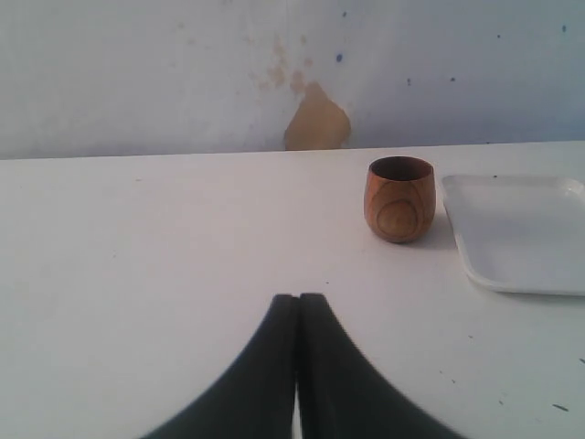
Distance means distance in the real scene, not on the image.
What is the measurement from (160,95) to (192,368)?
50.3 centimetres

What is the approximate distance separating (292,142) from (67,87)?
36.9 centimetres

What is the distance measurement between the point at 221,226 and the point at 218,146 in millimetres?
269

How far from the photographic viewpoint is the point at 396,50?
2.276 ft

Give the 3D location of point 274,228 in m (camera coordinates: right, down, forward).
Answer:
(-0.020, 0.033, 0.520)

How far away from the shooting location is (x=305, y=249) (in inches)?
18.77

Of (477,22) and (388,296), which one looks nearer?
(388,296)

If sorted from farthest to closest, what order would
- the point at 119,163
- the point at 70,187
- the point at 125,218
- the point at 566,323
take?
1. the point at 119,163
2. the point at 70,187
3. the point at 125,218
4. the point at 566,323

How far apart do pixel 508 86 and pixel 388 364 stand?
554 millimetres

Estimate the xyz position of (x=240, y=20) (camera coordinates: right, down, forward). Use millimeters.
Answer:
(-76, -267, 676)

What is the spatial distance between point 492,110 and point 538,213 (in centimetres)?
27.0

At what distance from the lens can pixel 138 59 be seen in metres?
0.70

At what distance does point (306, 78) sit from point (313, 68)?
0.02 metres

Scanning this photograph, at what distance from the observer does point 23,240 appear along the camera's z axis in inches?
20.61

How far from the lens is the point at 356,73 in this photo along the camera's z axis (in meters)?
0.71

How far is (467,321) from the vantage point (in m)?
0.37

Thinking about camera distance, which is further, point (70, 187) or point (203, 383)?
point (70, 187)

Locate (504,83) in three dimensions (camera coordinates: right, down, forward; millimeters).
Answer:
(334, -182, 714)

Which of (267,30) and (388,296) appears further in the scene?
(267,30)

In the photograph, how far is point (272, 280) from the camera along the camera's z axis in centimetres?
43.3

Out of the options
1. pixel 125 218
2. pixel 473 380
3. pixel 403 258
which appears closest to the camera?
pixel 473 380

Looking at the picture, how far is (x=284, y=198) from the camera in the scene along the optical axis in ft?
1.92

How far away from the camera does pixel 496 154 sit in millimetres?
686
